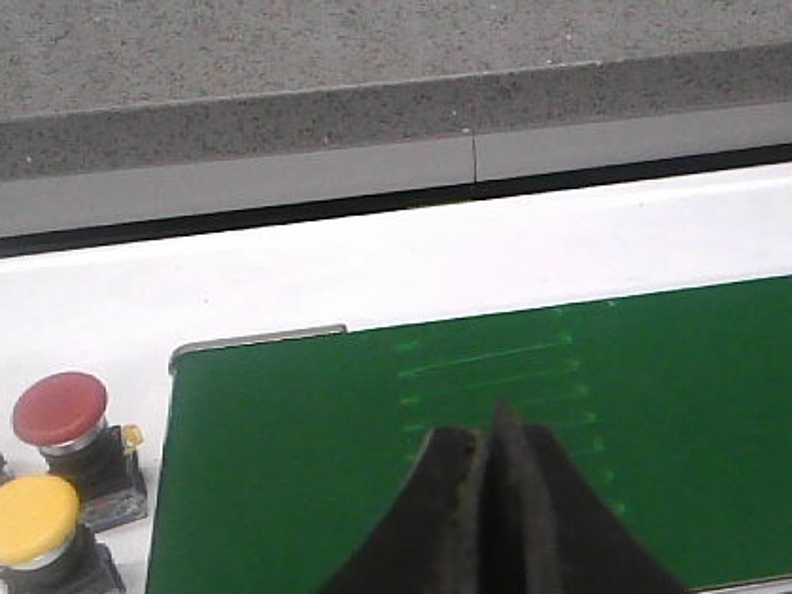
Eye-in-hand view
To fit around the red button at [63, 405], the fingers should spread 3.7 cm.
